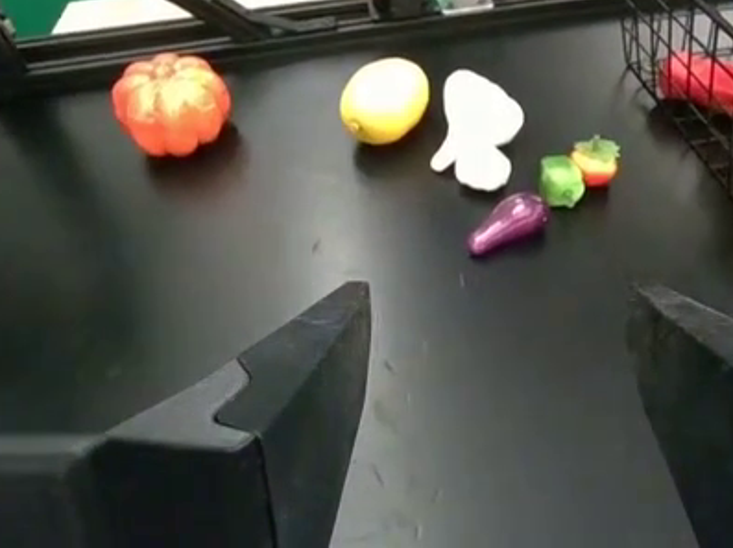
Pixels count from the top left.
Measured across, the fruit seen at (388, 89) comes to 7 centimeters.
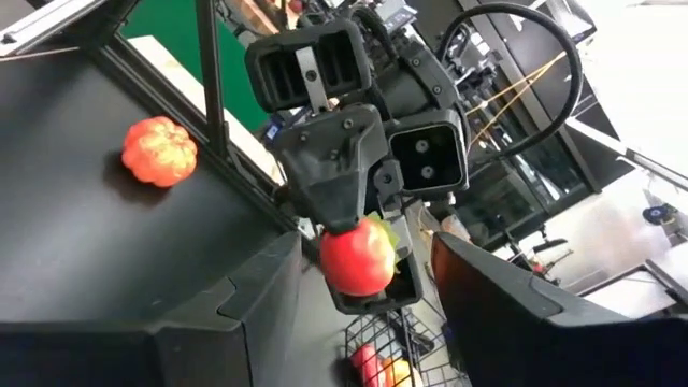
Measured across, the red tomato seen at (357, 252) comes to 3 centimeters.
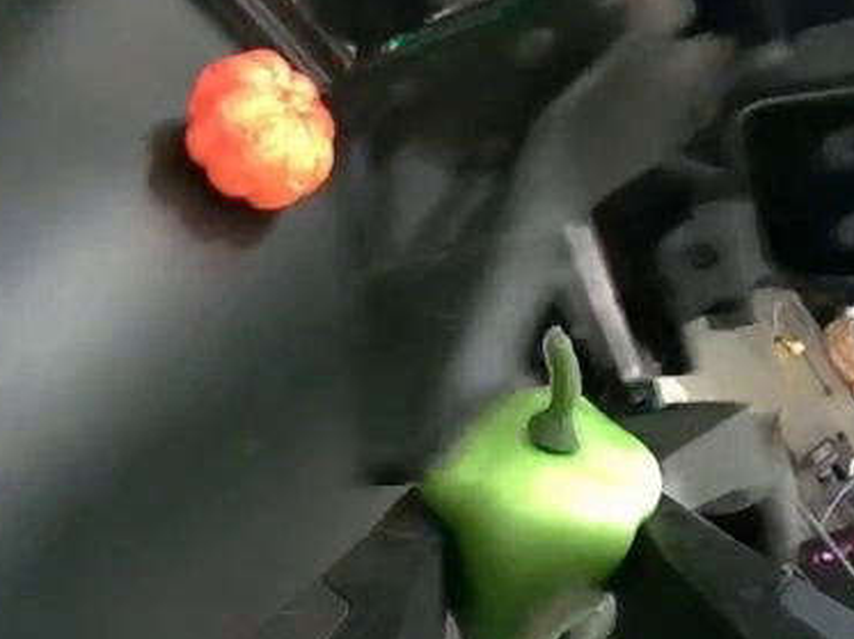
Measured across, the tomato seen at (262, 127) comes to 8 centimeters.
